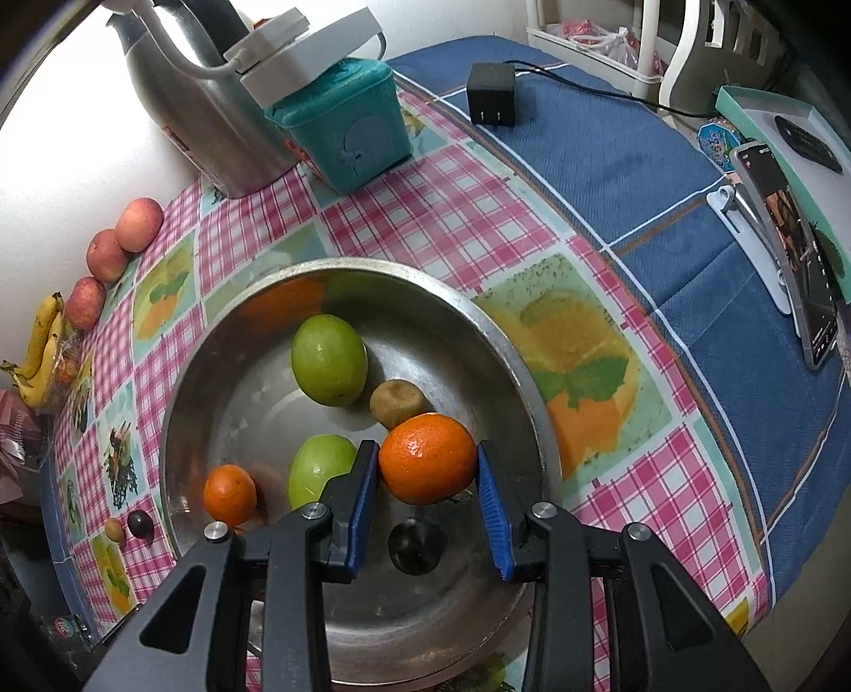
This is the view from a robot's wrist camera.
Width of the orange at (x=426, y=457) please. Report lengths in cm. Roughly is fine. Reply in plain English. The span of the orange at (x=426, y=457) from edge to edge is 3 cm.
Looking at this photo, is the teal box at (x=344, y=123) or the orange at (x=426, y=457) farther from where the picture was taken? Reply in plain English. Given the teal box at (x=344, y=123) and the orange at (x=426, y=457), the farther one from the lens is the teal box.
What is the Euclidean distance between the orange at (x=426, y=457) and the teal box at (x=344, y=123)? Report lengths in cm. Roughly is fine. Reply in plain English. In the real scene, the orange at (x=426, y=457) and the teal box at (x=344, y=123) are separated by 20 cm, point to point.
